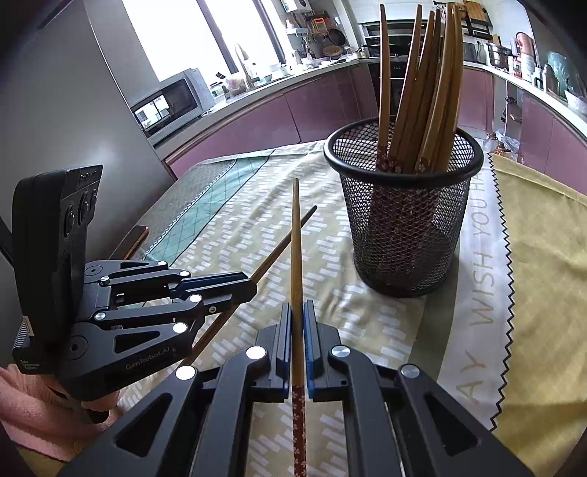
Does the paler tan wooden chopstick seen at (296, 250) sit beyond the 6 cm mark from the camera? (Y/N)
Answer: Y
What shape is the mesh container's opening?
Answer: The opening is round.
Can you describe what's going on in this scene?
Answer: A gripper is holding a thin wooden stick upright over a table covered with a patterned cloth. Another stick is lying nearby, and a black mesh container holds several more. Behind the table is a kitchen with a long counter, a microwave and windows.
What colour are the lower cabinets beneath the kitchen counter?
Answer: The lower cabinets are a muted purple.
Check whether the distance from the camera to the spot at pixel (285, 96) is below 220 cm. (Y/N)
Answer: Y
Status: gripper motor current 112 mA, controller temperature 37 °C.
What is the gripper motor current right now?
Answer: The gripper motor current is 112 mA.
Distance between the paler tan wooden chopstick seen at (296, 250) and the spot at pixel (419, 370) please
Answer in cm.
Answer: 10.1 cm
